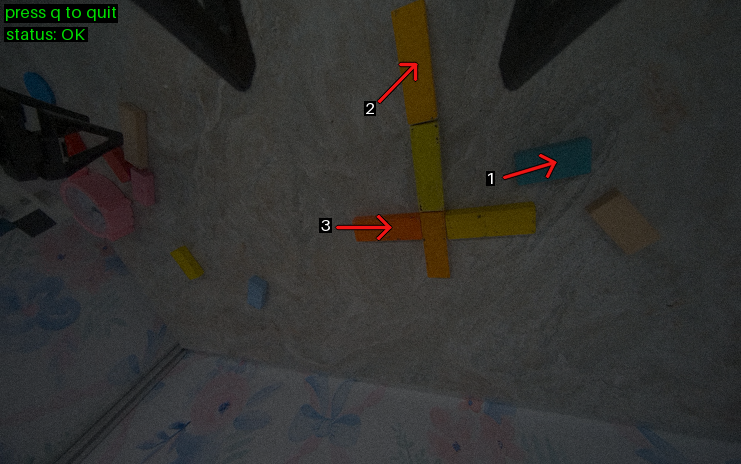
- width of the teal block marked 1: 3.1 centimeters
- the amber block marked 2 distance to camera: 23.7 centimeters
